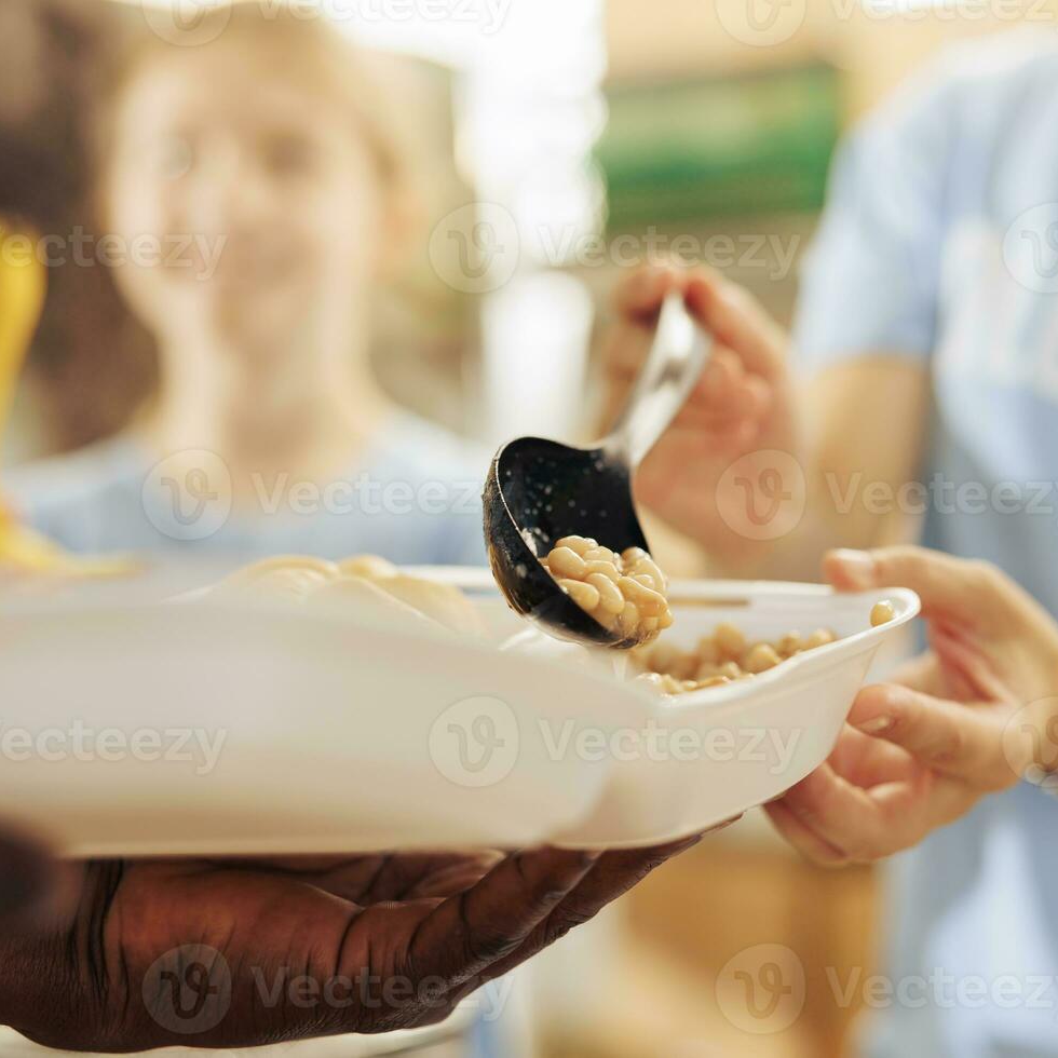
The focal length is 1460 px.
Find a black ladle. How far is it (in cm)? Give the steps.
Location: (584, 487)
Edge pixels: (511, 605), (689, 316)
Span in the image = sqrt((689 - 511)^2 + (605 - 316)^2) = 339 px
Physical span: about 14.0 cm
Depth = focal length * physical span / span in the image = 1460 * 14.0 / 339 = 60.3 cm
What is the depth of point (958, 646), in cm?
60.4
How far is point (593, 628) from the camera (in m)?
0.53
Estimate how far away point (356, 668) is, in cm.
41.8
